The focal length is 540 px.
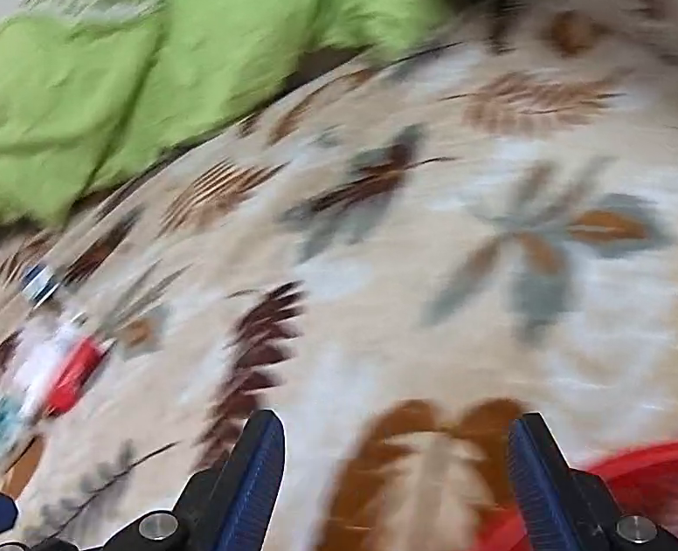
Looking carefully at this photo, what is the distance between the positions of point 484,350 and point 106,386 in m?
0.305

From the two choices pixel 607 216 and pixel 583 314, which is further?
pixel 607 216

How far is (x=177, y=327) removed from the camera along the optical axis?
42.1 cm

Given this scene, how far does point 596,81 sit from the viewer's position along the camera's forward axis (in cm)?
44.0

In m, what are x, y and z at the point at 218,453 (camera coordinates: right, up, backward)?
(-0.072, -0.104, -0.300)

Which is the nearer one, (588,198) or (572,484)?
(572,484)

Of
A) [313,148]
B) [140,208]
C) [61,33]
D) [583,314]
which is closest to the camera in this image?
[583,314]

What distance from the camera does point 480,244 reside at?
1.109ft

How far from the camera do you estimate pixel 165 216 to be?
59.8 cm

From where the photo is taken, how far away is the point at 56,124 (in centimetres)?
68.6

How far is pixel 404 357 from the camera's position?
29.6 cm

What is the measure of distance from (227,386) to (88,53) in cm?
63.2

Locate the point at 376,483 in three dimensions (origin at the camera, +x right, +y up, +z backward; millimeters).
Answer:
(17, -103, -251)

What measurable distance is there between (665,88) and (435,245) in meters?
0.261

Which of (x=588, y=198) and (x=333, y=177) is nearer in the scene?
(x=588, y=198)

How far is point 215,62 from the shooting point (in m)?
0.713

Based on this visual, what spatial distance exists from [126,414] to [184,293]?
126 mm

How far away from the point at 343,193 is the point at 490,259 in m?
0.175

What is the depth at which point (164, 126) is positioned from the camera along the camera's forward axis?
74.8cm

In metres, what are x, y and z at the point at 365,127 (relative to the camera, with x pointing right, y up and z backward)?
(0.026, 0.152, -0.539)

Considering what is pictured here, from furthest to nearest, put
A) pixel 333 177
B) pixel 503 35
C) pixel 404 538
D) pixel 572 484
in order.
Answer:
1. pixel 503 35
2. pixel 333 177
3. pixel 404 538
4. pixel 572 484

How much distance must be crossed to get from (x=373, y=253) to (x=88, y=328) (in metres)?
0.301

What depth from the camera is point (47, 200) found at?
703 mm
